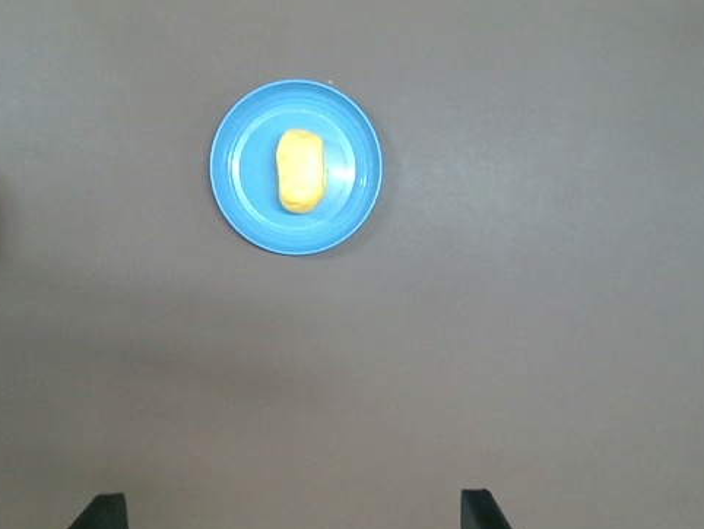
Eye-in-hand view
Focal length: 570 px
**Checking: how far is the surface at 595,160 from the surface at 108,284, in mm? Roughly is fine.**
602

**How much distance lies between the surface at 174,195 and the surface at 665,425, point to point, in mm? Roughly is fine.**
669

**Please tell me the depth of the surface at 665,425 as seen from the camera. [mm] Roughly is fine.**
706

